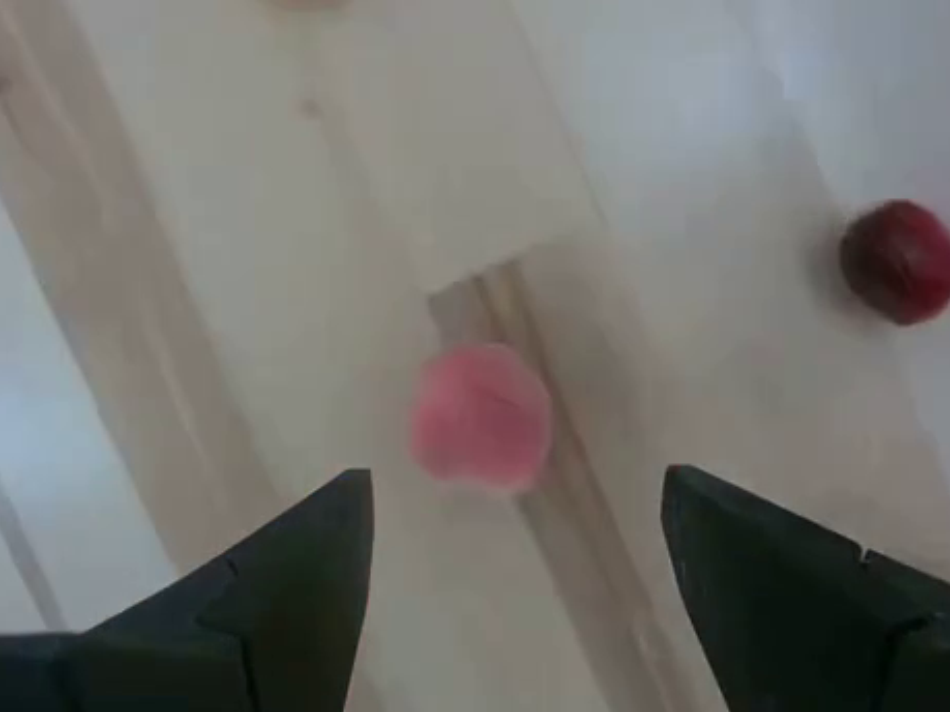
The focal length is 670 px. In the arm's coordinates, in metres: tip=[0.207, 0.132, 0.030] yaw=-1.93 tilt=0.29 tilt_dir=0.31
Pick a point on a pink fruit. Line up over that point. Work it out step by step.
Pink fruit: at (481, 414)
Spot straight below the gripper: (532, 447)
Error right in the image ≈ -0.010 m
Error up in the image ≈ 0.007 m
Image right, in the arm's axes = (cos(yaw), sin(yaw)) = (cos(-1.93), sin(-1.93)) = (-0.352, -0.936)
Image up, in the arm's axes = (-sin(yaw), cos(yaw)) = (0.936, -0.352)
Move = error right × image right + error up × image up = -0.010 × (-0.352, -0.936) + 0.007 × (0.936, -0.352) = (0.010, 0.007) m
New position = tip + move = (0.207, 0.132) + (0.010, 0.007) = (0.217, 0.139) m
Length of the move = √(0.010² + 0.007²) = 0.012 m
Lined up before the move (within 0.02 m)? 0.012 < 0.02, so yes
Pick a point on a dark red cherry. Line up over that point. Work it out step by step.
Dark red cherry: at (903, 261)
Spot straight below the gripper: (532, 447)
Error right in the image ≈ 0.067 m
Error up in the image ≈ 0.037 m
Image right, in the arm's axes = (cos(yaw), sin(yaw)) = (cos(-1.93), sin(-1.93)) = (-0.352, -0.936)
Image up, in the arm's axes = (-sin(yaw), cos(yaw)) = (0.936, -0.352)
Move = error right × image right + error up × image up = 0.067 × (-0.352, -0.936) + 0.037 × (0.936, -0.352) = (0.011, -0.076) m
New position = tip + move = (0.207, 0.132) + (0.011, -0.076) = (0.218, 0.056) m
Length of the move = √(0.011² + (-0.076)²) = 0.077 m
Lined up before the move (within 0.02 m)? 0.077 ≥ 0.02, so no
